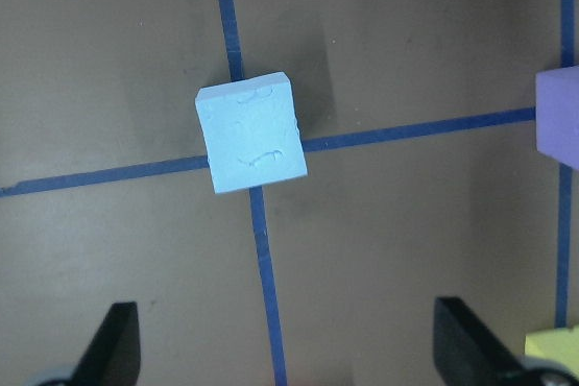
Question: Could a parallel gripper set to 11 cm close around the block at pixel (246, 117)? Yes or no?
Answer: yes

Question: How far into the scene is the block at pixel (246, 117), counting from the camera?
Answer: In camera coordinates, the block at pixel (246, 117) has a depth of 11.6 in.

